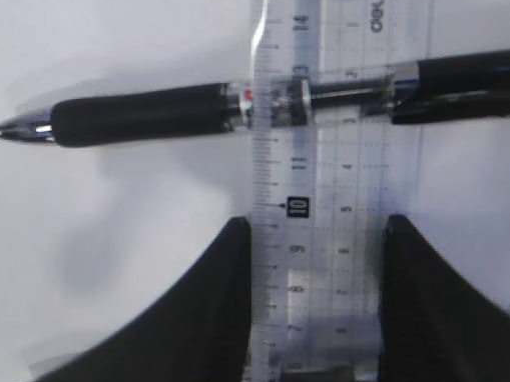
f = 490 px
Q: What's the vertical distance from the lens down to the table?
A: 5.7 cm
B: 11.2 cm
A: B: 11.2 cm
